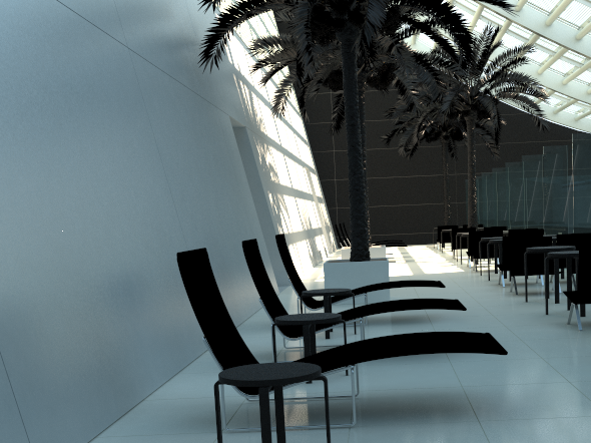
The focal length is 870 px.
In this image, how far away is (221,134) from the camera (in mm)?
14506

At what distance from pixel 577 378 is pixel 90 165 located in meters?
4.19

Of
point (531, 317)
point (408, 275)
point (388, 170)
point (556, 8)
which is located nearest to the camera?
point (531, 317)

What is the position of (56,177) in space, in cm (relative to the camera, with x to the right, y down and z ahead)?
(-166, -29, 637)

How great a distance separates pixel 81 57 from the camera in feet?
25.9

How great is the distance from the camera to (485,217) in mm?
29871

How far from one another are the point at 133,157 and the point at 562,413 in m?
4.89

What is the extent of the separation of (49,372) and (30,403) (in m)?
0.38

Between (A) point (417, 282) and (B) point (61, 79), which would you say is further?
(A) point (417, 282)

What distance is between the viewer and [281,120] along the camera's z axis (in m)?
27.3

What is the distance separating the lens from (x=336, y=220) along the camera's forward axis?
3858cm

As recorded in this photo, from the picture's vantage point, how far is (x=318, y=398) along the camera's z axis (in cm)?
633

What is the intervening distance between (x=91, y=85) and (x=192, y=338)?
8.41ft

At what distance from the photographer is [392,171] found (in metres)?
38.3

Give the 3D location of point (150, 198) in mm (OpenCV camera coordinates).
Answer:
(-1401, -202, 8778)

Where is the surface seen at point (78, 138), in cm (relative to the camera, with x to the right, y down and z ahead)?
(-168, -62, 713)

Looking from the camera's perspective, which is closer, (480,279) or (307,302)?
(307,302)

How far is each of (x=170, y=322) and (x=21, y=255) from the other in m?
2.90

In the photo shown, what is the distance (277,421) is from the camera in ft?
16.5

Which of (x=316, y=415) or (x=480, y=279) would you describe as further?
(x=480, y=279)

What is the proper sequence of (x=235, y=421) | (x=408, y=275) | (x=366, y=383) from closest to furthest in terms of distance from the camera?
(x=235, y=421)
(x=366, y=383)
(x=408, y=275)

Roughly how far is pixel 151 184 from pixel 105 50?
4.34 ft

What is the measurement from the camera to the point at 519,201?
2420 cm
